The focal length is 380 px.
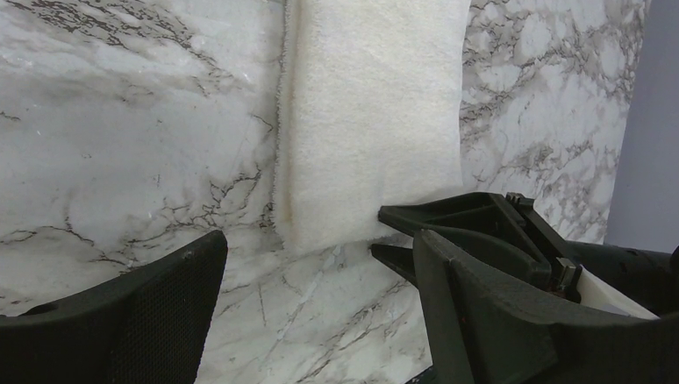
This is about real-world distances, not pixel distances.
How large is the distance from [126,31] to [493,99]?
31.6cm

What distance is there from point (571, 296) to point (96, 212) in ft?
0.780

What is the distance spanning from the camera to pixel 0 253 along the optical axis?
153 millimetres

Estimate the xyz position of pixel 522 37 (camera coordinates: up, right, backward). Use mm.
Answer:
(155, 183, -378)

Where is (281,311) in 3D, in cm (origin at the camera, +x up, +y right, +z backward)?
(-8.0, -3.9, -25.2)

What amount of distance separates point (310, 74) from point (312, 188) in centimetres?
6.3

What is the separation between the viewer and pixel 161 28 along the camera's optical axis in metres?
0.173

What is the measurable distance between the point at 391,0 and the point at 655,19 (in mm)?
642

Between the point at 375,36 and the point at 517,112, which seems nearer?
the point at 375,36

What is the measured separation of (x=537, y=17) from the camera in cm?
38.9

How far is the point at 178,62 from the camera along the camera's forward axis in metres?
0.181

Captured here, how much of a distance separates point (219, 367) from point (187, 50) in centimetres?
18.2

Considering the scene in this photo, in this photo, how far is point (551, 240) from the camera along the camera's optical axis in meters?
0.212

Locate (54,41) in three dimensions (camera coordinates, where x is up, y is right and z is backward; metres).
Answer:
(0.060, -0.114, -0.150)

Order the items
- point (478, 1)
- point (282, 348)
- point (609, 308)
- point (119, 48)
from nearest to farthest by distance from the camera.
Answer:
point (119, 48), point (609, 308), point (282, 348), point (478, 1)

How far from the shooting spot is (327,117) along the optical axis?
21.6cm

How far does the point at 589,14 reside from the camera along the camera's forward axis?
1.541 ft

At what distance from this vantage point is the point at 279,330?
0.254m

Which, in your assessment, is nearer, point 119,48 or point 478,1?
point 119,48

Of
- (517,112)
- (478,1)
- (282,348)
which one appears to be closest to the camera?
(282,348)

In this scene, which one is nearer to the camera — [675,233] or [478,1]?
[478,1]

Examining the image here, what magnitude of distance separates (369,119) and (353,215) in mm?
62

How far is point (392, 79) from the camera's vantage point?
0.249m
